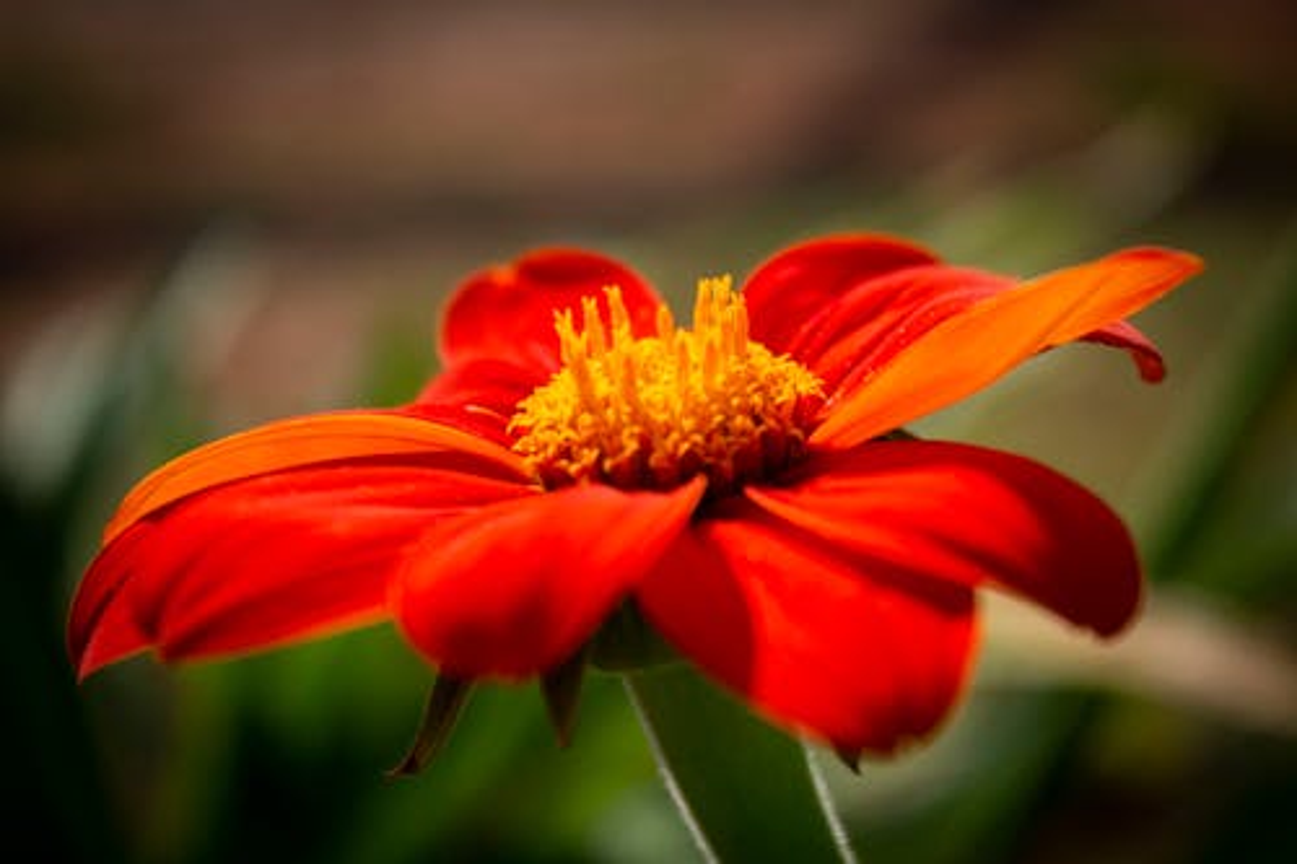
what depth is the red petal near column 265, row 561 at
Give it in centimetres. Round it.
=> 15 cm
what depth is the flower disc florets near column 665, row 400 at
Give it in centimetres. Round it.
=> 17 cm
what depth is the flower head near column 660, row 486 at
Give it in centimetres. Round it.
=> 17 cm
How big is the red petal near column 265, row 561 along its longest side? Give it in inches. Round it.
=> 1 in
